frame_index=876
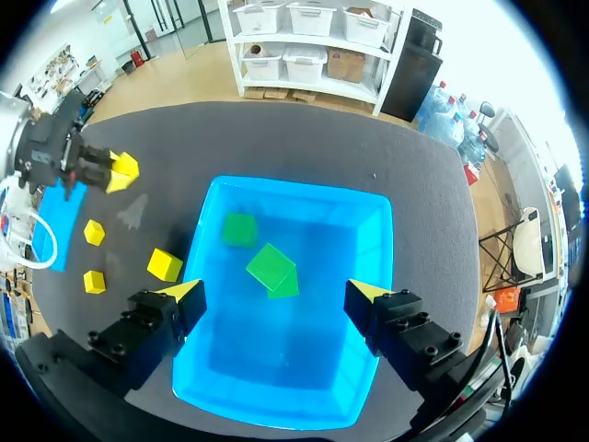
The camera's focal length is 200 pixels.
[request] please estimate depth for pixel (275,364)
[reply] 6.6 in.
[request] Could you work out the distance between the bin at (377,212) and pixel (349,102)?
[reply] 58.7 in.
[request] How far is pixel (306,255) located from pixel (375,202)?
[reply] 3.7 in.
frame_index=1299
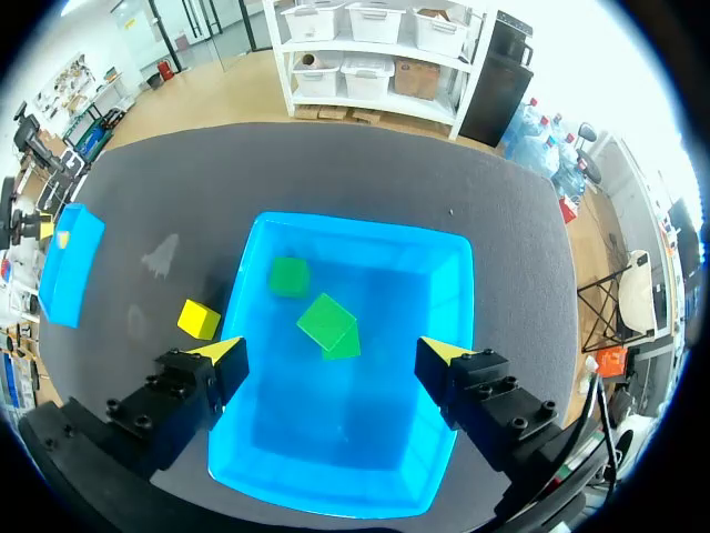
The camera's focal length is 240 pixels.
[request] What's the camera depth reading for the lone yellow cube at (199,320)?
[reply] 7.4 in.
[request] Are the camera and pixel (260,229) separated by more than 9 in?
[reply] No.
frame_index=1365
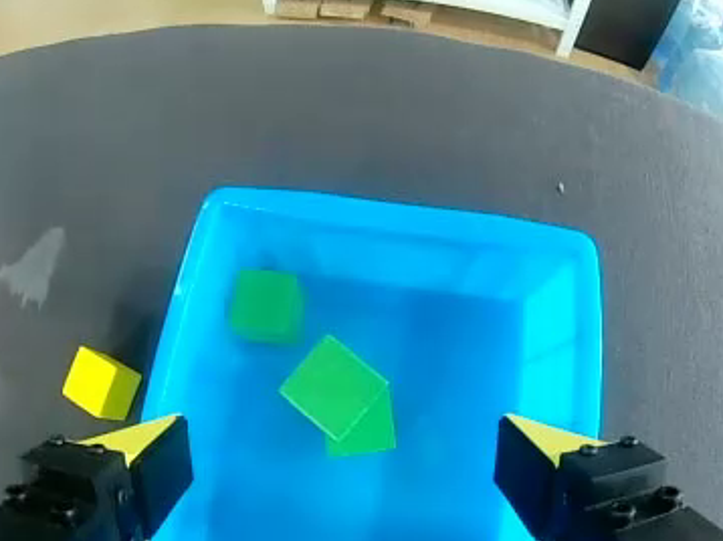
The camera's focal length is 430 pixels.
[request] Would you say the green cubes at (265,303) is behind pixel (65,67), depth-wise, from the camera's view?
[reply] No.
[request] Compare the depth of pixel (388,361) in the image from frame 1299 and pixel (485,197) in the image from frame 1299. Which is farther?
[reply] Pixel (485,197) in the image from frame 1299.
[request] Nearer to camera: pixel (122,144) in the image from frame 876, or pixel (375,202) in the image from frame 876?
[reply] Pixel (375,202) in the image from frame 876.
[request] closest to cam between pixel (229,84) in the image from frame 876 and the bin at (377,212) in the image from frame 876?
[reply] The bin at (377,212) in the image from frame 876.
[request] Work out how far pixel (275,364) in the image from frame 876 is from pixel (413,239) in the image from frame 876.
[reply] 9.0 in.
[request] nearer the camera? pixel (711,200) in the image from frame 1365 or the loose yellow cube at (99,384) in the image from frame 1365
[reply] The loose yellow cube at (99,384) in the image from frame 1365.
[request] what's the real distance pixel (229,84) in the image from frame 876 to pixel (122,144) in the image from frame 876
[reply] 64.1 in.
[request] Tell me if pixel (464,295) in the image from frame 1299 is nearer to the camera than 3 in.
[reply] No.
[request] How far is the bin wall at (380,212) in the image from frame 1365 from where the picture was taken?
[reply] 6.5 in.
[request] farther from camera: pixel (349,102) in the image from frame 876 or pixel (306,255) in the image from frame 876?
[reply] Pixel (349,102) in the image from frame 876.
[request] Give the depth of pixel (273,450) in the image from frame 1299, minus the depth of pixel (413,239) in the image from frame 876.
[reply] -1.9 in.
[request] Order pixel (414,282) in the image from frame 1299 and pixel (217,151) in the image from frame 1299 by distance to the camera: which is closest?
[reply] Pixel (414,282) in the image from frame 1299.
